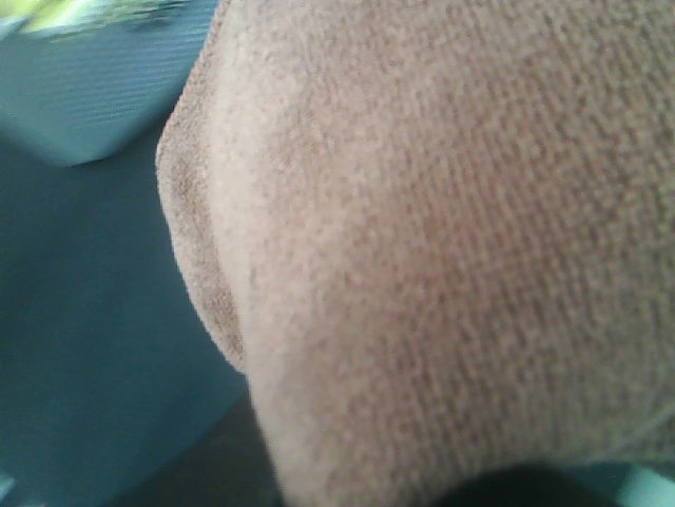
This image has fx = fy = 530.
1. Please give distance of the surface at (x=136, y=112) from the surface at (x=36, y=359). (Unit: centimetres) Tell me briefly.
approx 25.2 centimetres
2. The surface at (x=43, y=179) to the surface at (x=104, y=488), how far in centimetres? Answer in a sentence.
It's about 30.2 centimetres.
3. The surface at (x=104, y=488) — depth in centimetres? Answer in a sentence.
It's 44.4 centimetres away.
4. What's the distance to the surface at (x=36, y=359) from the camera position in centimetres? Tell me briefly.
Estimated at 48.7 centimetres.
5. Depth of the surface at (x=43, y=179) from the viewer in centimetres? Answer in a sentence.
It's 54.0 centimetres away.
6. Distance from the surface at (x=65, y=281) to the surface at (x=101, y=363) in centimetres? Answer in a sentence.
The distance is about 9.0 centimetres.
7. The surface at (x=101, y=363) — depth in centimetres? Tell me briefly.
Roughly 47.7 centimetres.
